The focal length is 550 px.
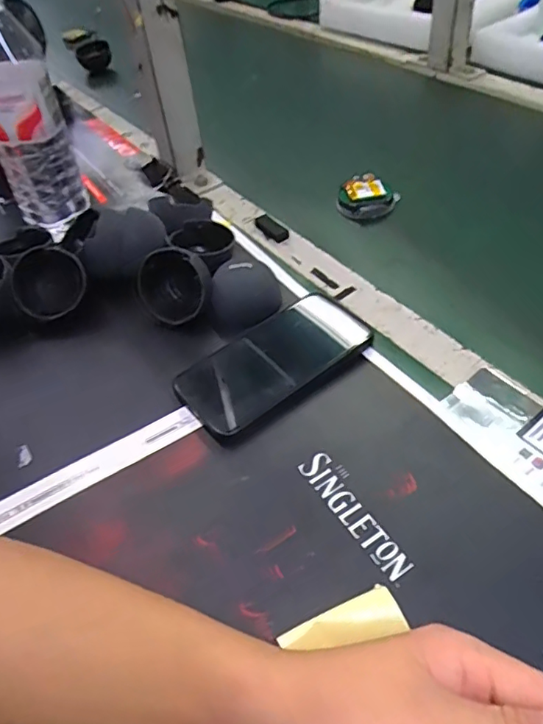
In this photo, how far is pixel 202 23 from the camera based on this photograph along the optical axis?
3.035 ft

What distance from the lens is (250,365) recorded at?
1.350 ft

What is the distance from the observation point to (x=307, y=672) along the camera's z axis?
0.222 metres

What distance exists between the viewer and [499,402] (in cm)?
37.5

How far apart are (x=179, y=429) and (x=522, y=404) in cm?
23.6

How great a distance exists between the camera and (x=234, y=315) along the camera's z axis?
0.446 meters

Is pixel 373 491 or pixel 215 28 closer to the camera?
pixel 373 491

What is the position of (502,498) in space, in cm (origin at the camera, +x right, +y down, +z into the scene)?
(13.9, 8.2, 32.9)

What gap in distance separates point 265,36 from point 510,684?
1097mm

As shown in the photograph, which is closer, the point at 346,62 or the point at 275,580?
the point at 275,580

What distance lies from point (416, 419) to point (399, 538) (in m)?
0.088

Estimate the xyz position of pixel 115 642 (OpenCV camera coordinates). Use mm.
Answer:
(-67, 121, 237)

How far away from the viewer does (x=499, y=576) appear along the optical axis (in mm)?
301

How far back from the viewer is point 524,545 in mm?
309

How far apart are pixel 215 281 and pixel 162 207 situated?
10.7 cm

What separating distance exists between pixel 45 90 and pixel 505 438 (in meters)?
0.463

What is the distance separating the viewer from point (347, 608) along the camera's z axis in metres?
0.281

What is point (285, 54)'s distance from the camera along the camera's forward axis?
99.7cm

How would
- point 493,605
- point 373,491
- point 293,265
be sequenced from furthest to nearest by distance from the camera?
point 293,265 > point 373,491 > point 493,605

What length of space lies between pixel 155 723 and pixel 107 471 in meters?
0.168

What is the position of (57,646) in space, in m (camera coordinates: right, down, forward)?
(-0.092, 0.122, 0.236)

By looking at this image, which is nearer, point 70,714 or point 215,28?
point 70,714

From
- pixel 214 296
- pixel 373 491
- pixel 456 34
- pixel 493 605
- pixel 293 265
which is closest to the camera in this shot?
pixel 493 605
